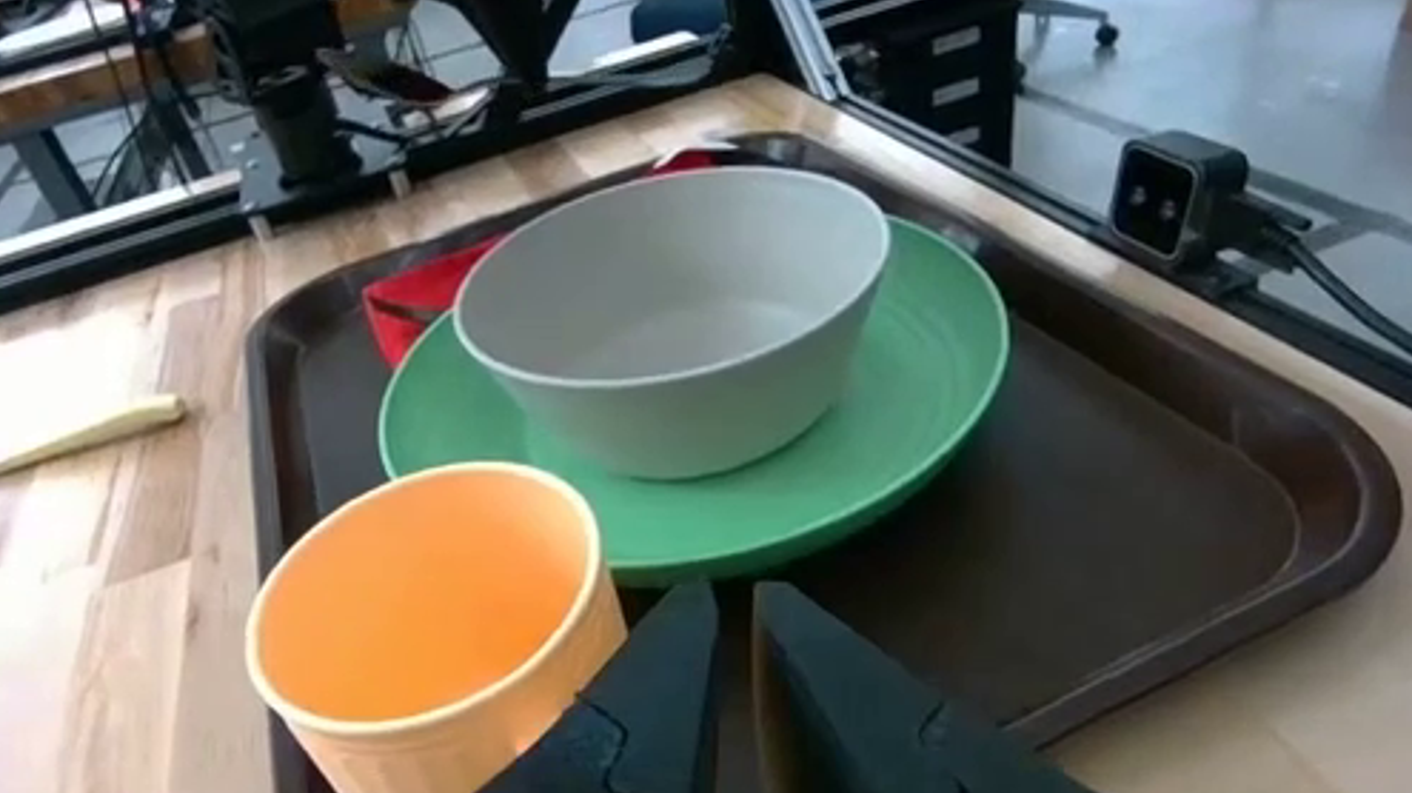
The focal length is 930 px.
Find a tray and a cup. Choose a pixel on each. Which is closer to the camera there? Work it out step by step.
Tray: pixel (1156, 509), depth: about 31.3 cm
Cup: pixel (435, 620), depth: about 26.6 cm
Depths: 26.6 < 31.3
Closer: cup
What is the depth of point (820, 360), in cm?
32.6
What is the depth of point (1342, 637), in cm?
26.5
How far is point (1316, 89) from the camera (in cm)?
237.5
